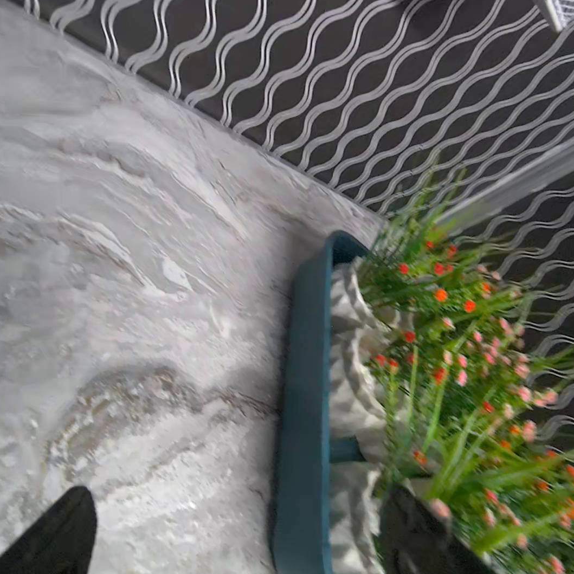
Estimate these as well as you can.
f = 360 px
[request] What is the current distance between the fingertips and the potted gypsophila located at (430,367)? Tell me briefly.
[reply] 27.9 cm in a straight line.
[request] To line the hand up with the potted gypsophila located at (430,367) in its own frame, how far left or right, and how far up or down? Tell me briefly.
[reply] Shift 16.7 cm to the right and 10.3 cm down.
